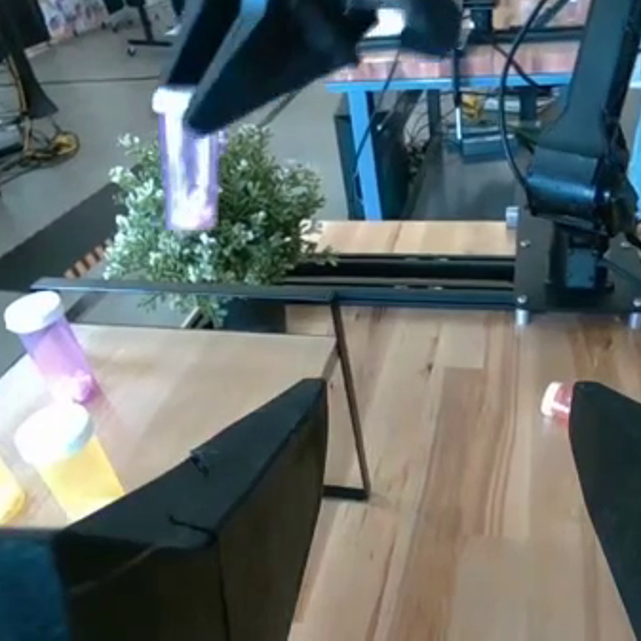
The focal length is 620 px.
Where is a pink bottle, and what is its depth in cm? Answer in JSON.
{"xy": [35, 320], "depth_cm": 30.4}
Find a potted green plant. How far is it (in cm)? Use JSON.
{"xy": [246, 252], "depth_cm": 49.1}
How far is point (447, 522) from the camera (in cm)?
42.1
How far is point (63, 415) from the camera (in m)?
0.24
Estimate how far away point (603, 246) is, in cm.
56.2
